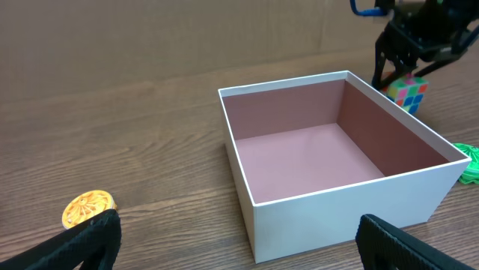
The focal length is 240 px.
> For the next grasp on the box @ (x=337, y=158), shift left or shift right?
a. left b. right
b.
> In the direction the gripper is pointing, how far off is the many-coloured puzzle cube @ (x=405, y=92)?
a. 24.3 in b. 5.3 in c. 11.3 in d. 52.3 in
c.
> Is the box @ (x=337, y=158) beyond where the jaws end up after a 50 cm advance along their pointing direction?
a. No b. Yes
a.
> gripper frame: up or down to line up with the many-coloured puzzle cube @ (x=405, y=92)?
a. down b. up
a.
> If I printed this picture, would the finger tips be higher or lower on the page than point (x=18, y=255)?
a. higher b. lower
a.
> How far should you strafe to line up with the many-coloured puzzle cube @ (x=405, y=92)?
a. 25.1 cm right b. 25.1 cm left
a.
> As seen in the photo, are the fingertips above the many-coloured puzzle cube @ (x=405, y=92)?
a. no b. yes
a.
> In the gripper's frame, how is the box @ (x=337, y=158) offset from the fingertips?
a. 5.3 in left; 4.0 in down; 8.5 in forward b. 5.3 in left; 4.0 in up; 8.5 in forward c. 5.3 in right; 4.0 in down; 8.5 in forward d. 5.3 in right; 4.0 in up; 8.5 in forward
c.
